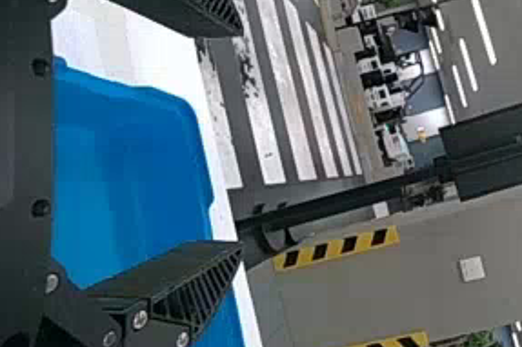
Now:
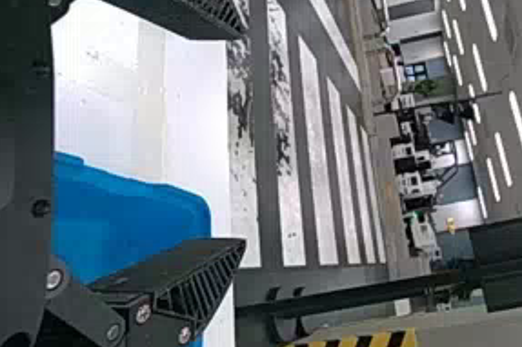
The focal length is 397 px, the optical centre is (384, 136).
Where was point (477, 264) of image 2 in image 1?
[448, 159]
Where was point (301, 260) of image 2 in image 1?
[280, 178]
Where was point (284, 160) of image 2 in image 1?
[250, 82]
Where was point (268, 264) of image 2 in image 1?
[249, 184]
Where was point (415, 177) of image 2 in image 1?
[383, 90]
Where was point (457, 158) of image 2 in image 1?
[423, 68]
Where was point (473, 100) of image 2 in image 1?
[436, 6]
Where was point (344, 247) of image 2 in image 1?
[321, 163]
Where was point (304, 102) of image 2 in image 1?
[262, 22]
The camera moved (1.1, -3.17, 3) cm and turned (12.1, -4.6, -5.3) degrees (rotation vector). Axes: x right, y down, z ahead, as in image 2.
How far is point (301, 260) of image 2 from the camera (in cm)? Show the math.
In image 1: (280, 178)
Lens distortion: small
Without the rotation = (280, 178) rotated by (-12.1, 4.6, 5.3) degrees = (302, 256)
Disparity in y = 256 - 260 = -4 px, too small to triangulate
Estimated depth ~ 288.1 cm
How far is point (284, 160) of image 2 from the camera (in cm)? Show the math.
In image 1: (250, 82)
Lens distortion: small
Without the rotation = (250, 82) rotated by (-12.1, 4.6, 5.3) degrees = (287, 156)
Disparity in y = 156 - 160 = -4 px, too small to triangulate
Estimated depth ~ 294.1 cm
